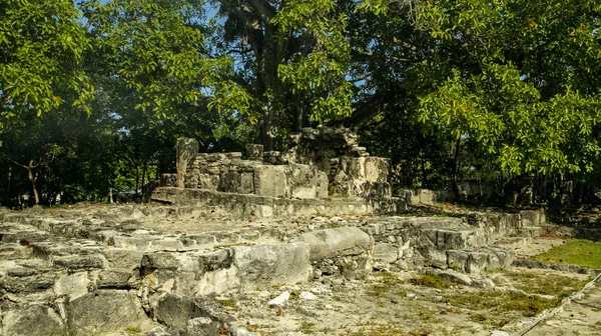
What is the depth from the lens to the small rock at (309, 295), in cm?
572.3
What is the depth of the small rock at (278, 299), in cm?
546.9
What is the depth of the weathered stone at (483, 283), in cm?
665.8
